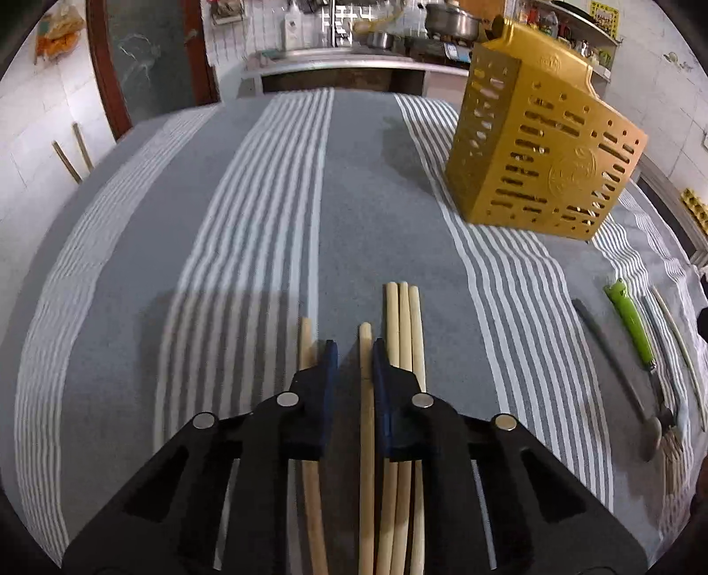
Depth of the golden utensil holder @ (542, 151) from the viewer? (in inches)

5.3

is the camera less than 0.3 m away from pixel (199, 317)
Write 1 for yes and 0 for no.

1

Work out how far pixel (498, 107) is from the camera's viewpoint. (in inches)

4.9

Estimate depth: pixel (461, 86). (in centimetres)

80.7

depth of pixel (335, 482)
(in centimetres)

9.4

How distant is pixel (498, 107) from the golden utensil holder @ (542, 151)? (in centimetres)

4.2

